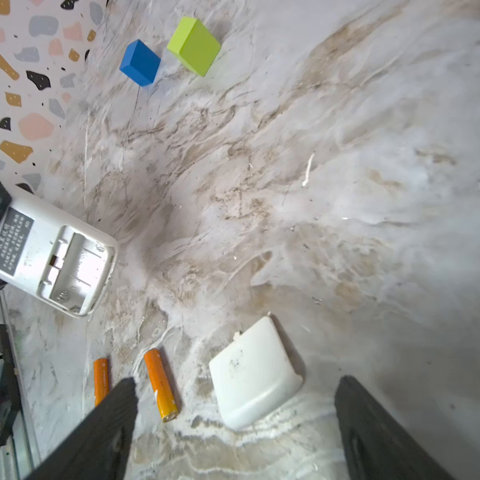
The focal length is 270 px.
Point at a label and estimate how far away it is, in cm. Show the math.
Location: (17, 224)
Edges: (0, 269), (21, 213)
Span in pixels = sqrt((21 - 0)^2 + (269 - 213)^2) = 60 px
Physical span ≈ 3.7 cm
Depth = focal length * physical span / span in pixels = 270 * 3.7 / 60 = 16.6 cm
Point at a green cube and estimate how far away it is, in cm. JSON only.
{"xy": [193, 44], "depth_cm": 22.8}
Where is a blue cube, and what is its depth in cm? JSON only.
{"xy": [140, 62], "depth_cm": 30.4}
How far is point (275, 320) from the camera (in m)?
0.140
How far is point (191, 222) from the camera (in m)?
0.205
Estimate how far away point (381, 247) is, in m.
0.117
